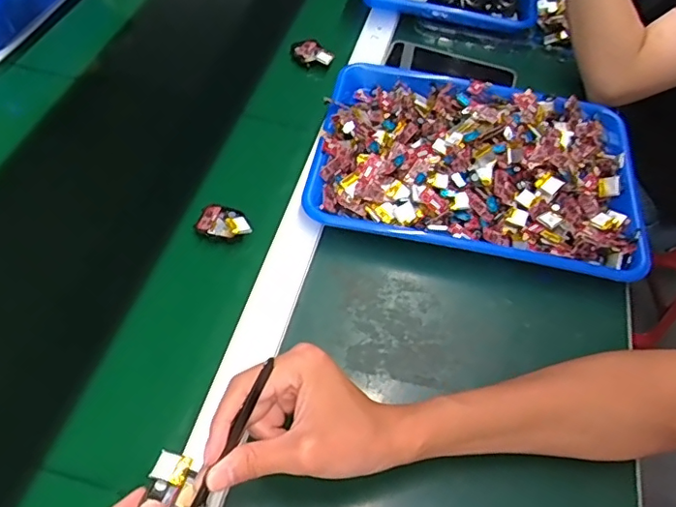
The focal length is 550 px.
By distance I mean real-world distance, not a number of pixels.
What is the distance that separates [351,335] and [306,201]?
0.446 ft

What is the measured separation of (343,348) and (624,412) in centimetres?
21.5

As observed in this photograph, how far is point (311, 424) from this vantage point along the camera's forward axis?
1.135 ft

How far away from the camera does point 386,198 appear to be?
531 mm

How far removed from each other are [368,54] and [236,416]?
0.56 m

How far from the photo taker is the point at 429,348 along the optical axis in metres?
0.48

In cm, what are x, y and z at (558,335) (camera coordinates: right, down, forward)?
(19.7, 7.3, 49.7)

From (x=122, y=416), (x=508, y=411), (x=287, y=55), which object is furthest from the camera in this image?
(x=287, y=55)

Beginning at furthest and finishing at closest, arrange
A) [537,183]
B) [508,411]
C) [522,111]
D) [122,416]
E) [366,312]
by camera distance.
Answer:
[522,111] > [537,183] > [366,312] > [122,416] > [508,411]

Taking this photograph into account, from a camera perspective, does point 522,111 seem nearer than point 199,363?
No

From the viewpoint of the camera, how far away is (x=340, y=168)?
55.2cm

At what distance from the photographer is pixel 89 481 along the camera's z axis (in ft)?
1.34

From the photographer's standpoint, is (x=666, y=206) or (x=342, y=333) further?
(x=666, y=206)

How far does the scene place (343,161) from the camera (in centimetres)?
55.2

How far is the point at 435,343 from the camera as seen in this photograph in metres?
0.48

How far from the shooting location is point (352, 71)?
0.64 metres

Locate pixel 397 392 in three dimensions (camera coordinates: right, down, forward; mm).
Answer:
(49, 113, 453)

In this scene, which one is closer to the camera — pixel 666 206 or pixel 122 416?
pixel 122 416

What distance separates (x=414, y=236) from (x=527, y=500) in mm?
233

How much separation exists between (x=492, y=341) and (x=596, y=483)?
133 millimetres

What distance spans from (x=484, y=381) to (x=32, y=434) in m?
0.54

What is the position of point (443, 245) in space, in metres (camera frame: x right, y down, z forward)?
(0.097, -0.008, 0.510)

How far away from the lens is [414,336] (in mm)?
482
